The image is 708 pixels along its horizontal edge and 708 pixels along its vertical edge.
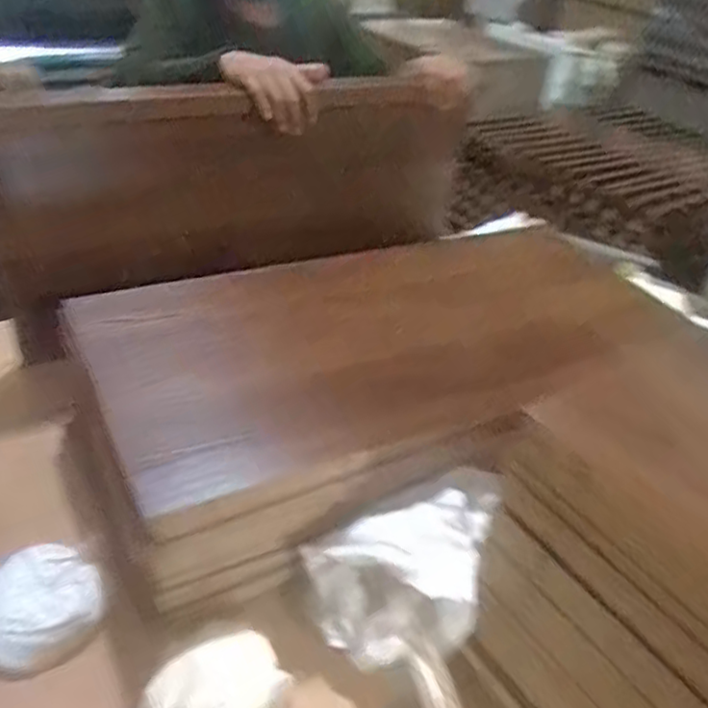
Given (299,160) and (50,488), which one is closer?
(50,488)

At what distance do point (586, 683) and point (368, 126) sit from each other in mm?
738

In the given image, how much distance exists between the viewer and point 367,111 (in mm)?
929

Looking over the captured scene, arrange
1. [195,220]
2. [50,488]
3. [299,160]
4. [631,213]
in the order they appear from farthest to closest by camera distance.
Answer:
[631,213]
[195,220]
[299,160]
[50,488]

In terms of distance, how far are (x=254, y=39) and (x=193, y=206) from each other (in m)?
0.40

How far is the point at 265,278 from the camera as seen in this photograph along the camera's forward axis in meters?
0.85

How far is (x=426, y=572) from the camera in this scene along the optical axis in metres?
0.56

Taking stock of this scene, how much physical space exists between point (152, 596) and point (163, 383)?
0.652 ft

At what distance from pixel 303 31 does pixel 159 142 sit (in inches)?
20.63

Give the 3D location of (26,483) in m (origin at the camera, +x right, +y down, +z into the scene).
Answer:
(-0.386, 0.153, 0.806)

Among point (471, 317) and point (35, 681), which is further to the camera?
point (471, 317)

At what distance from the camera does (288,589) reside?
0.72 metres

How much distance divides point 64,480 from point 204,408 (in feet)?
0.91

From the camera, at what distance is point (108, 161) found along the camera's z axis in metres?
0.90

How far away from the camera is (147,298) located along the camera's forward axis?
775mm

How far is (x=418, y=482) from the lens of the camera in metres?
0.72

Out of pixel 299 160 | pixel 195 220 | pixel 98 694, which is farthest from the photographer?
pixel 195 220

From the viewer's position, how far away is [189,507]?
0.56 metres

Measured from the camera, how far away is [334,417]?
26.37 inches

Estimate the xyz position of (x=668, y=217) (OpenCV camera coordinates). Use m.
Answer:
(1.202, -0.521, 2.614)

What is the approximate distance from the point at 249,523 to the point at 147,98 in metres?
0.51

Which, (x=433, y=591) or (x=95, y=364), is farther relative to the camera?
(x=95, y=364)

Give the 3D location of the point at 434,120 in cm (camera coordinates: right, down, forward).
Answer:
(11.9, -34.7, 101.5)
